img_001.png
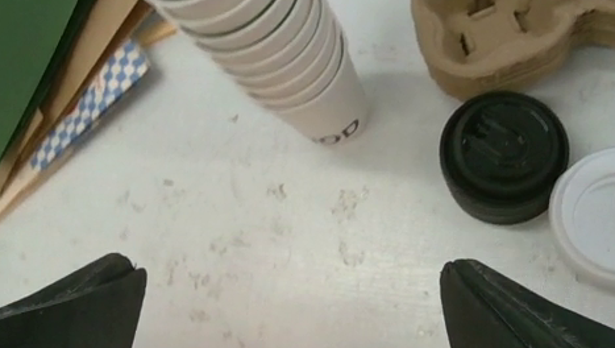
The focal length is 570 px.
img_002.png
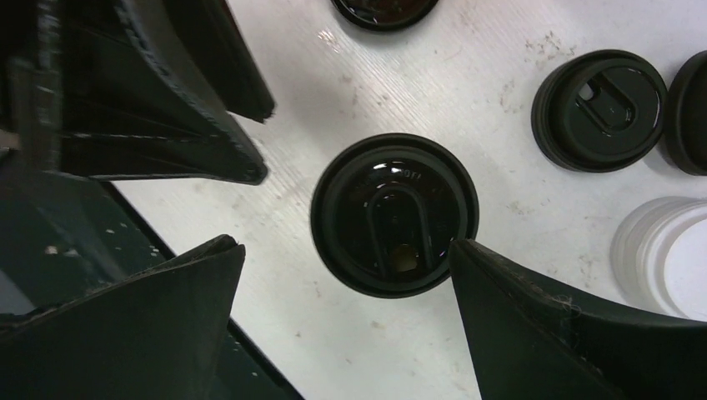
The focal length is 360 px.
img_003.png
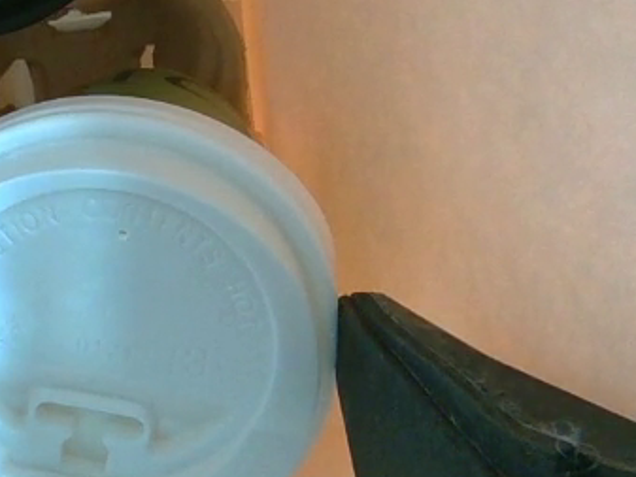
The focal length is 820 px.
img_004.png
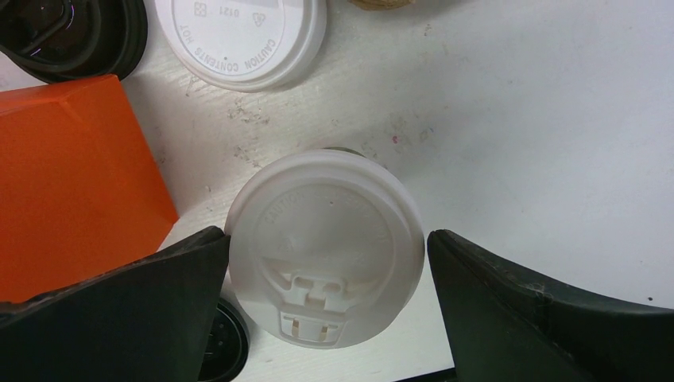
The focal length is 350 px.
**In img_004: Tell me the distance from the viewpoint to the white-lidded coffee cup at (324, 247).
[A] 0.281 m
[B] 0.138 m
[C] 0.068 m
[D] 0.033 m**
[B] 0.138 m

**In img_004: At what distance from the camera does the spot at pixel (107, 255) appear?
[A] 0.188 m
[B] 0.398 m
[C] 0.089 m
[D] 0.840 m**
[A] 0.188 m

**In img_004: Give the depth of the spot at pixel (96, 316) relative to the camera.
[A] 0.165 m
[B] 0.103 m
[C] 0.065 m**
[C] 0.065 m

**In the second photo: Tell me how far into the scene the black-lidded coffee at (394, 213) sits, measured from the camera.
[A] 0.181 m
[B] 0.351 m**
[A] 0.181 m

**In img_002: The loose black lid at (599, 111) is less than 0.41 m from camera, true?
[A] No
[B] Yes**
[B] Yes

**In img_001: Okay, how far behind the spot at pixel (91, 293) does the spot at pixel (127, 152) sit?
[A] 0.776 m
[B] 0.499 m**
[B] 0.499 m

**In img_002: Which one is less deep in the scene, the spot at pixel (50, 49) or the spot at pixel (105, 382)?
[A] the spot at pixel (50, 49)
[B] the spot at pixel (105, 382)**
[B] the spot at pixel (105, 382)

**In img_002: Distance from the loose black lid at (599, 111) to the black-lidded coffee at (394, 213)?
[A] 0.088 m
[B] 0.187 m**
[B] 0.187 m

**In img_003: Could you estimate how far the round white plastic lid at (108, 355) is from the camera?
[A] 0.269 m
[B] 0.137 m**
[B] 0.137 m

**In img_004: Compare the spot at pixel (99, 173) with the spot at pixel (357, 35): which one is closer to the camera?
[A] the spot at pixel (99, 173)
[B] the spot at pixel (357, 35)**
[A] the spot at pixel (99, 173)

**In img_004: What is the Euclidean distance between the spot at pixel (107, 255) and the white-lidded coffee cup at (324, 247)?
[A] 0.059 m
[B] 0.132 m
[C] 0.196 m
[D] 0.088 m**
[B] 0.132 m

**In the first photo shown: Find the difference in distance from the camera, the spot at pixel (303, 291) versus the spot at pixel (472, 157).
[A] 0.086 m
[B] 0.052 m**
[A] 0.086 m

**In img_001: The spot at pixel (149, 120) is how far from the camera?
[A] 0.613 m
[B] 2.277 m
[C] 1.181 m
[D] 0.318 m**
[A] 0.613 m

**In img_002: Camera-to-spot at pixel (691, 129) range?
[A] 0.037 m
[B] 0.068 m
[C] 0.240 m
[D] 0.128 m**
[C] 0.240 m

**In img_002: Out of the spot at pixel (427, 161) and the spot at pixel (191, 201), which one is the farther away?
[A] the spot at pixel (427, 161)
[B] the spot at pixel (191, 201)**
[B] the spot at pixel (191, 201)

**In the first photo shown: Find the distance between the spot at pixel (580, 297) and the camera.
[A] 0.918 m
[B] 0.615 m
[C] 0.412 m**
[C] 0.412 m

